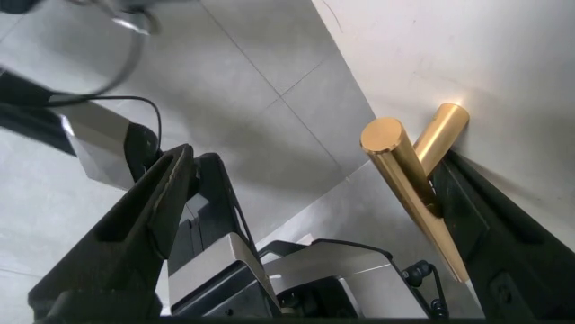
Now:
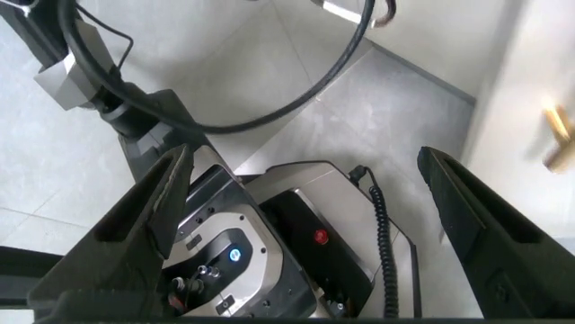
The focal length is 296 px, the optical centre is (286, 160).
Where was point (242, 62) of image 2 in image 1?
[278, 136]
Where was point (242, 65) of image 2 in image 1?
[278, 138]
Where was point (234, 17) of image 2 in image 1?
[267, 96]
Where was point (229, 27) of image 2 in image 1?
[262, 105]
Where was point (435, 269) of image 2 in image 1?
out of view
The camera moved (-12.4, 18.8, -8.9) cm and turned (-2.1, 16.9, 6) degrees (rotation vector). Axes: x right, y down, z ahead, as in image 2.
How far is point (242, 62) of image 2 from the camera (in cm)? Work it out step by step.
In image 1: (278, 136)
Lens distortion: small
Corrected for the turn = (278, 136) rotated by (2.1, -16.9, -6) degrees = (184, 129)
Disparity in y = 129 - 62 = 67 px
Pixels from centre = 129 - 160 = -31 px
Depth = (focal length × move down - pixels from centre × move ahead) / disparity = (296 × 18.8 - (-31) × (-8.9)) / 67 = (5564.8 - 275.9) / 67 = 5288.9 / 67 = 78.9 cm
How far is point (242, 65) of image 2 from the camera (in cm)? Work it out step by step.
In image 1: (278, 138)
Lens distortion: small
Corrected for the turn = (278, 138) rotated by (2.1, -16.9, -6) degrees = (184, 131)
Disparity in y = 131 - 65 = 66 px
Pixels from centre = 131 - 160 = -29 px
Depth = (focal length × move down - pixels from centre × move ahead) / disparity = (296 × 18.8 - (-29) × (-8.9)) / 66 = (5564.8 - 258.1) / 66 = 5306.7 / 66 = 80.4 cm
